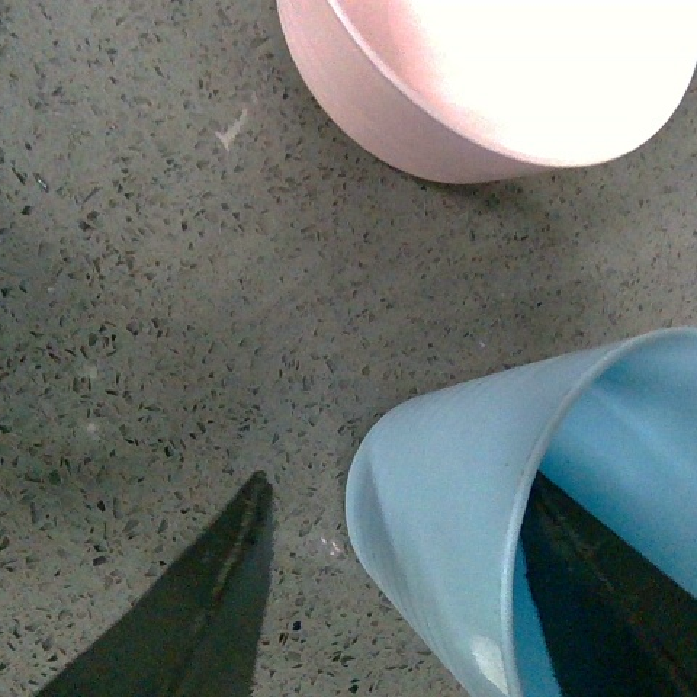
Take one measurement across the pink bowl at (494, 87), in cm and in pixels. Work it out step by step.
Physical size ≈ 9.5 cm
Edges: (311, 92), (684, 92)
Apparent size = 684 - 311 = 373 px
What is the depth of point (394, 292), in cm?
16.3
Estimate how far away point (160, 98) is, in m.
0.14
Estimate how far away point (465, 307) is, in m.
0.17
